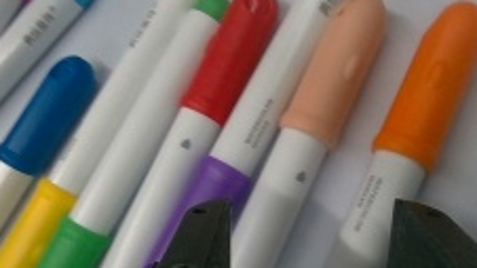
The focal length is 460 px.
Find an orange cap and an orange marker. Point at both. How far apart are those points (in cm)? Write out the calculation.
Orange cap: pixel (442, 68), depth ≈ 12.3 cm
Orange marker: pixel (410, 138), depth ≈ 12.2 cm
Gap across the image ≈ 2.1 cm
Depth gap = 12.3 − 12.2 = 0.1 cm
Distance = √(gap across the image² + depth gap²) = √(2.1² + 0.1²) = 2.1 cm
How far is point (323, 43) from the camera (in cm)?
13.9
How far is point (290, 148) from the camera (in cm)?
13.4
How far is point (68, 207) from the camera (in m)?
0.160
